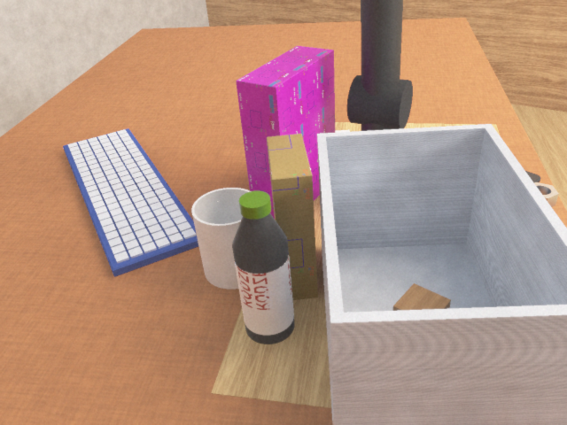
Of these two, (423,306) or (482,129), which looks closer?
(423,306)

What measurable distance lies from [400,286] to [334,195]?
137 millimetres

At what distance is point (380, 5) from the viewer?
2.089ft

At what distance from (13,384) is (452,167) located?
54.7 centimetres

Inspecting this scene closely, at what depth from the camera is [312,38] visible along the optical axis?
1513mm

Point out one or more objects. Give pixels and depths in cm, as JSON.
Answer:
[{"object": "keyboard", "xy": [129, 202], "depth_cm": 80.6}, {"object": "bottle", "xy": [263, 271], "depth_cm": 51.1}, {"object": "box", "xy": [286, 109], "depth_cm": 66.3}]

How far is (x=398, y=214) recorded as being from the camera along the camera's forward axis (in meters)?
0.661

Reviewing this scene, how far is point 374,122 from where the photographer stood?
73.2cm

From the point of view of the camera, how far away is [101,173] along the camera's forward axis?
891 mm

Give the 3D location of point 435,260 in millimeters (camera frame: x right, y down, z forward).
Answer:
(194, 62, 661)

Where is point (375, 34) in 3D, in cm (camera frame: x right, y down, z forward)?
(11.7, -22.7, 66.0)

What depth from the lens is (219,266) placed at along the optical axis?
0.631 m

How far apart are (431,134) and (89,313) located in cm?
46.0

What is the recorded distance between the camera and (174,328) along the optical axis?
1.973 feet

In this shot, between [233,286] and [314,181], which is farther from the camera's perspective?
[314,181]

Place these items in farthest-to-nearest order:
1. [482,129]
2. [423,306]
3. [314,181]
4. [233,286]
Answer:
[314,181] → [233,286] → [482,129] → [423,306]

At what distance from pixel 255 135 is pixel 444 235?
280 millimetres

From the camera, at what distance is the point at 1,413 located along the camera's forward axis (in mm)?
522
